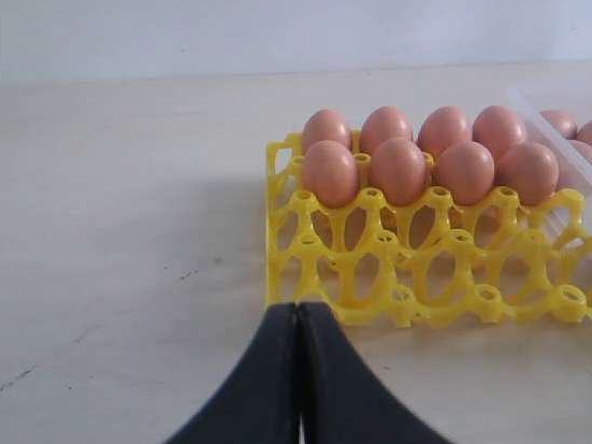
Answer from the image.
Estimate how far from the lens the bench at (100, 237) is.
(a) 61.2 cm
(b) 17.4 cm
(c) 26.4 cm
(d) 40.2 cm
(d)
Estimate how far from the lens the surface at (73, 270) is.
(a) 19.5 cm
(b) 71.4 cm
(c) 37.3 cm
(c)
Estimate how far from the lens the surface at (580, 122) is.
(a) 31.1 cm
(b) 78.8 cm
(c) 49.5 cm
(c)
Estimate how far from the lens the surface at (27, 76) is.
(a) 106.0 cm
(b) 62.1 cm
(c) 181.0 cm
(b)
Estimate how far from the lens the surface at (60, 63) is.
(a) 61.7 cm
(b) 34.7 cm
(a)
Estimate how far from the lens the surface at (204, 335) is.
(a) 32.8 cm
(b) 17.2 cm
(a)
